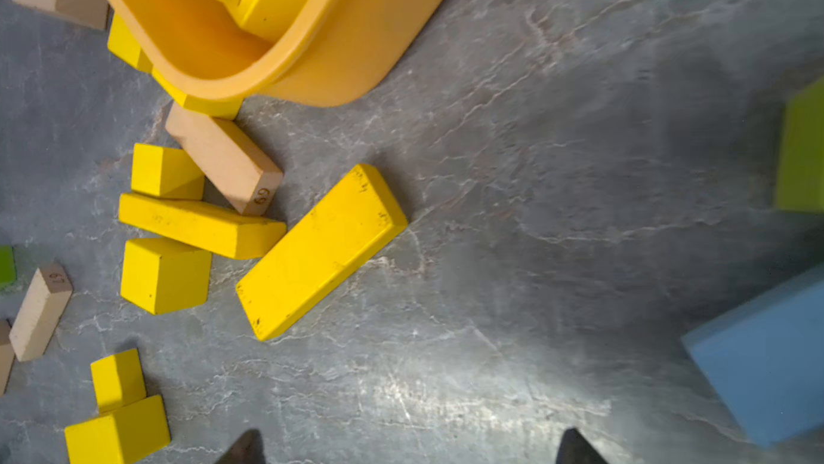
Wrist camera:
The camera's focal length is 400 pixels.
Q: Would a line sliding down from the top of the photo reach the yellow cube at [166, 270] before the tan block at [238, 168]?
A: no
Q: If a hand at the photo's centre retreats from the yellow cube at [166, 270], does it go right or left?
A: right
